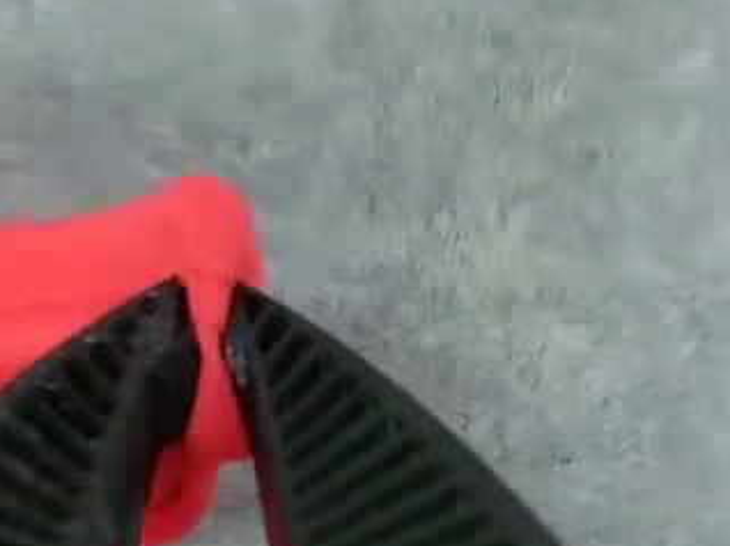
How far is pixel 602,457 from me, looking through this camera, in cm? Leave out the unit.
24.0
How far is pixel 623,466 from me, looking through this camera, in cm? Leave out the unit.
24.2
How far is pixel 416,448 from me, looking through this camera, in cm? Leave out the unit.
10.4
How far is pixel 724,60 from me, looking through this camera, in cm? Leave out the unit.
24.2
How far is pixel 122,53 from me, looking through this camera, in cm? Leave out the unit.
19.2
How far is pixel 435,352 from me, looking through this camera, in cm? Leave out the unit.
22.3
Quick one: depth of pixel 1,170, in cm? Leave out the unit.
18.6
Determine the distance from pixel 1,170 to pixel 416,448. Report lengths in cm. Leave out the unit.
11.5
